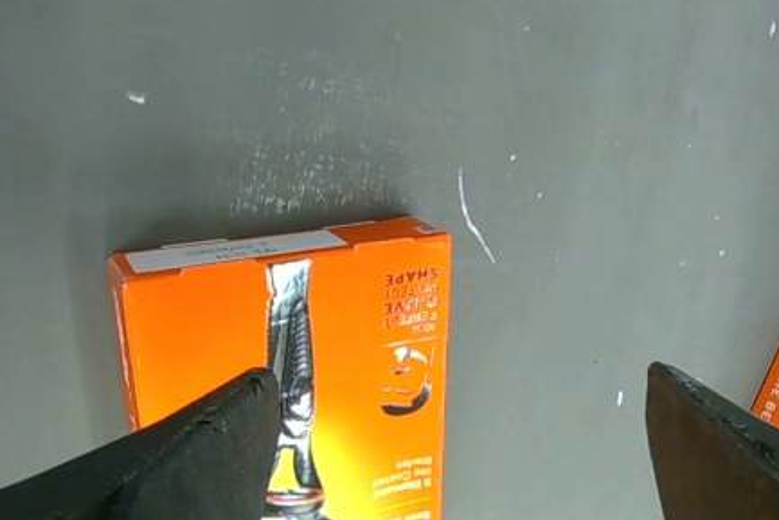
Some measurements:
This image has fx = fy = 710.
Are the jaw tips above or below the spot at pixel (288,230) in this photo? The jaw tips appear below the spot at pixel (288,230) in the photo.
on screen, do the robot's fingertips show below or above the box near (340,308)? In the picture, the robot's fingertips are below the box near (340,308).
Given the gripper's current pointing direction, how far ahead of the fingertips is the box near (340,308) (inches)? Only counting the approach direction, the box near (340,308) is forward of the fingertip plane by 2.0 in.
